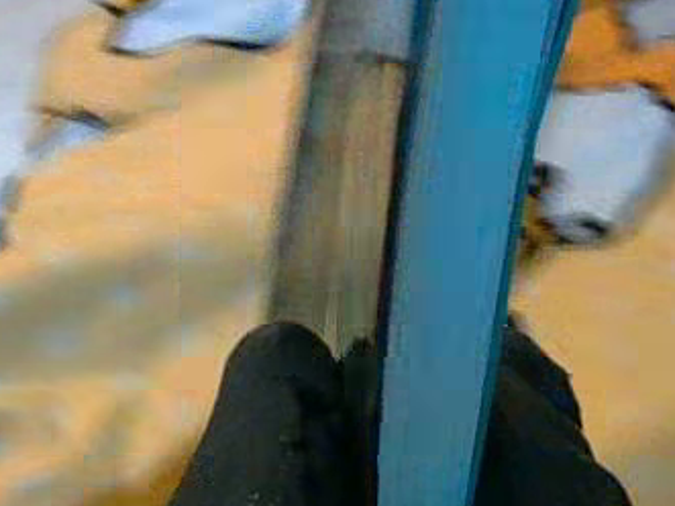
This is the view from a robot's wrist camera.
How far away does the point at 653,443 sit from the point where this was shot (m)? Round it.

About 0.22 m from the camera.

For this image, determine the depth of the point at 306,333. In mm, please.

Somewhere near 87 mm.

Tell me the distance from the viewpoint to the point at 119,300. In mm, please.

It's roughly 267 mm from the lens.

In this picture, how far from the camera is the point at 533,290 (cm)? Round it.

I'd estimate 29 cm.

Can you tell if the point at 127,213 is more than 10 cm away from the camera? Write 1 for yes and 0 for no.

1

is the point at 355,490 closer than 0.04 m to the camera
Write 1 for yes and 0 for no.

0

